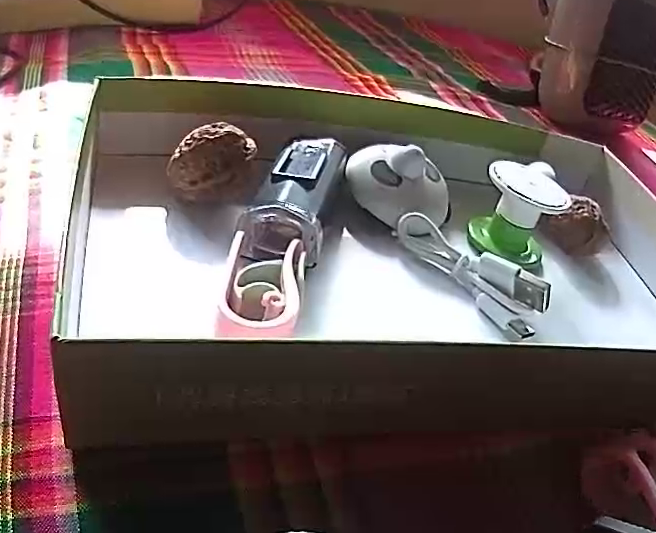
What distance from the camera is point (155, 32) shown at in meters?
0.40

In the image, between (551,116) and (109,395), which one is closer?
(109,395)

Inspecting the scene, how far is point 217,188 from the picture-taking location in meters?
0.21

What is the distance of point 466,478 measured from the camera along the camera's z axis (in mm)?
153

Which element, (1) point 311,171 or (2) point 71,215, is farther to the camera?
(1) point 311,171

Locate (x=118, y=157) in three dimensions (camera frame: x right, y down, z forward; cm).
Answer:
(-8.3, -4.7, 23.8)

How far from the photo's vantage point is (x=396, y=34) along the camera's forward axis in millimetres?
525

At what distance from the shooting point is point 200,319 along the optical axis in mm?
175

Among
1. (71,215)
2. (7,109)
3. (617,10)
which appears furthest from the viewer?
(617,10)

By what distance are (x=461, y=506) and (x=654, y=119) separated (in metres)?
0.85

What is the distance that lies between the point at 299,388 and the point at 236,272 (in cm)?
4.9

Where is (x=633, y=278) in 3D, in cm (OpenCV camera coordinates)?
(14.2, -0.1, 26.4)

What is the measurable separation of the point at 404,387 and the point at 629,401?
0.08m

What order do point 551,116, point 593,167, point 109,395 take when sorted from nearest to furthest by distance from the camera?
point 109,395, point 593,167, point 551,116

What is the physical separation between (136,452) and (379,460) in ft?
0.20

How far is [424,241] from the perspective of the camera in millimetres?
225

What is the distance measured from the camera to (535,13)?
643 mm

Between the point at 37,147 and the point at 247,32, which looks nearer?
the point at 37,147

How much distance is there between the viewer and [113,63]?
326mm

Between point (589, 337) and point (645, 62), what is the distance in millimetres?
298

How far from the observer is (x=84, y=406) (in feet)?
0.40

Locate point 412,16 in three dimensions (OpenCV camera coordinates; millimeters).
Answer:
(88, -264, 605)

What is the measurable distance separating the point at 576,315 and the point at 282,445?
0.450 ft
